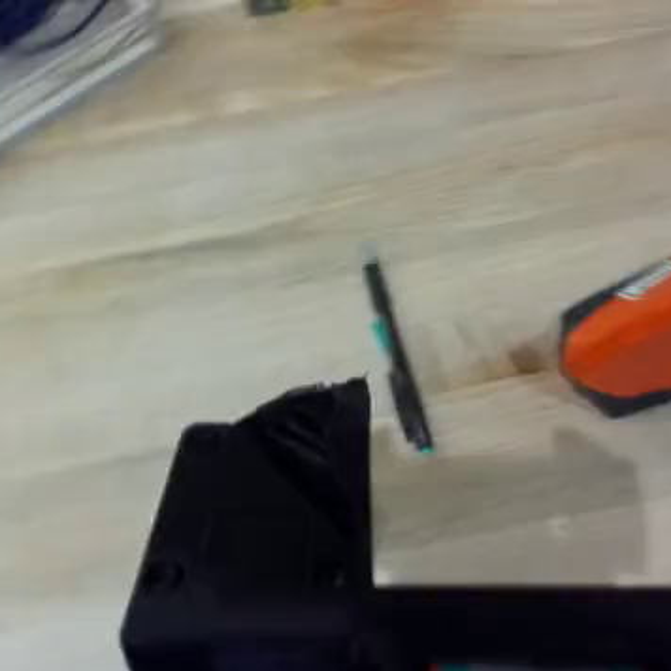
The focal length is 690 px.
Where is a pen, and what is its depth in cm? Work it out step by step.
Location: (408, 404)
Edge pixels: (367, 260), (423, 454)
Size in pixels = sqrt((423 - 367)^2 + (454 - 260)^2) = 202 px
True size ≈ 13.3 cm
Distance from the camera = focal length * true size / size in pixels = 690 * 13.3 / 202 = 45.4 cm
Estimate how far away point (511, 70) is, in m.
0.495
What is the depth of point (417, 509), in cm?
42.9
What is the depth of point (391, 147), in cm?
48.7
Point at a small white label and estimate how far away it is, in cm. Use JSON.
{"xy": [654, 276], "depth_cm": 41.3}
